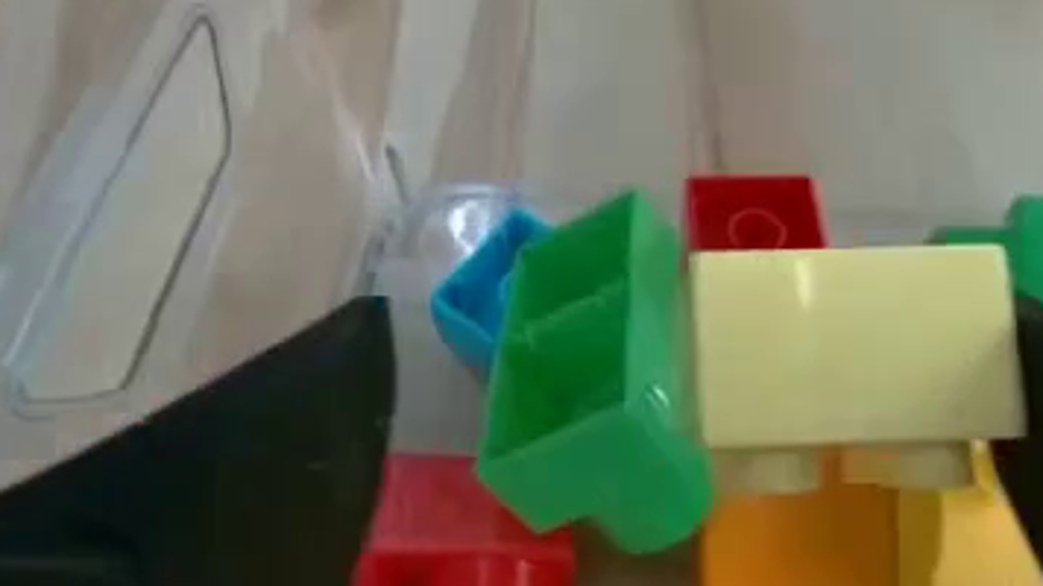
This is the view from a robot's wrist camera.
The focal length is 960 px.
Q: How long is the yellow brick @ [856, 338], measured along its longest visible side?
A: 3.1 cm
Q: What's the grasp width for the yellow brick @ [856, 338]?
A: 1.9 cm
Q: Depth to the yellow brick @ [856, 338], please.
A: 9.3 cm
